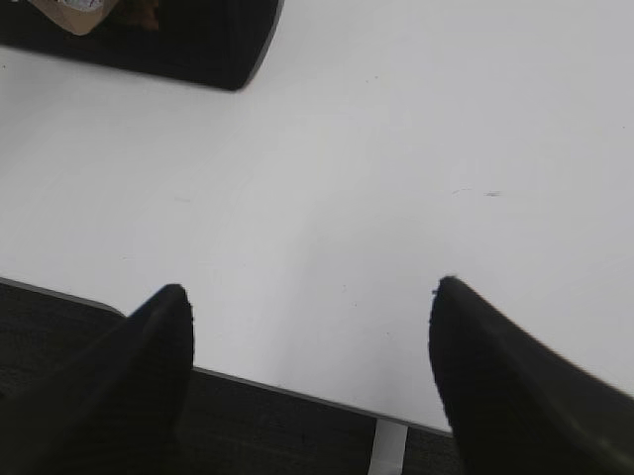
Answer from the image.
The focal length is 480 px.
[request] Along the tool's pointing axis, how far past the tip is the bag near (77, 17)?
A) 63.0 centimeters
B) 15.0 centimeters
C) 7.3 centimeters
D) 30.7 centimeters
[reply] D)
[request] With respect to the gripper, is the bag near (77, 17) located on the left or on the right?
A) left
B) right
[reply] A)
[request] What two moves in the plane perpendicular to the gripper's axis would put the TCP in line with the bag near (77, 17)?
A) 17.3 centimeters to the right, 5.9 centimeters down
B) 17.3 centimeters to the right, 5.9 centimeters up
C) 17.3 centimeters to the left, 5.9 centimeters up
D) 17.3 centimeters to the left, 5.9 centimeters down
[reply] C)
